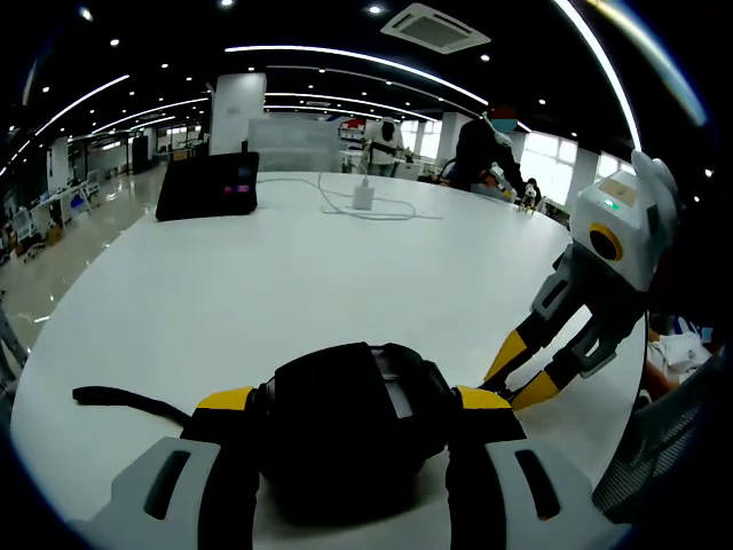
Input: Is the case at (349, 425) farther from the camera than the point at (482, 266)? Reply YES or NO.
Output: NO
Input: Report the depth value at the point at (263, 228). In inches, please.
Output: 15.4
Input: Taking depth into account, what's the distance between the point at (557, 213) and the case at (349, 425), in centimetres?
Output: 592.0
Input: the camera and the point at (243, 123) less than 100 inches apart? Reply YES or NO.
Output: NO
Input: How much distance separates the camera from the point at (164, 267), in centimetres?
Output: 25.2
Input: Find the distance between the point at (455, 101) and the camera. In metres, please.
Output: 4.331
